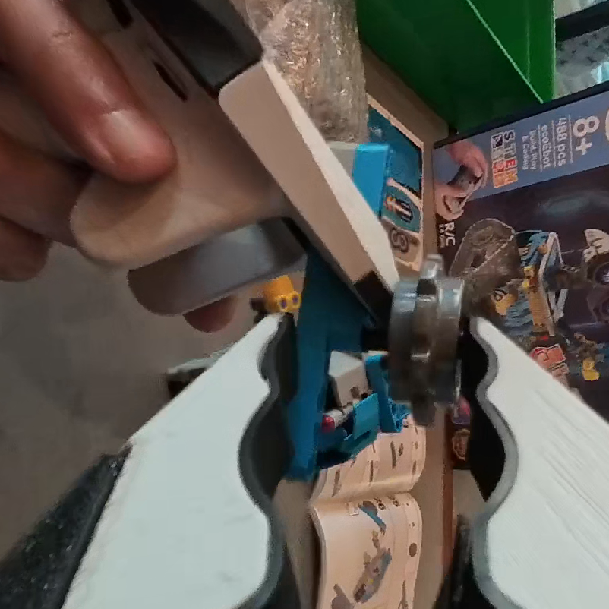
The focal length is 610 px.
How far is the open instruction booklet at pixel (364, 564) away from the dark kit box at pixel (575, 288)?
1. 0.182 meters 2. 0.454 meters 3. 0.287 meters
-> 3. 0.287 meters
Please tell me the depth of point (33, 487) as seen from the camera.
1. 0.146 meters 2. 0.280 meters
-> 2. 0.280 meters
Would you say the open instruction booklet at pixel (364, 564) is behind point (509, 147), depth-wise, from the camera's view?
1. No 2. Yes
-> 1. No
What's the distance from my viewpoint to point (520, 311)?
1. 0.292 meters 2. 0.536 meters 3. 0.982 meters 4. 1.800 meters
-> 2. 0.536 meters
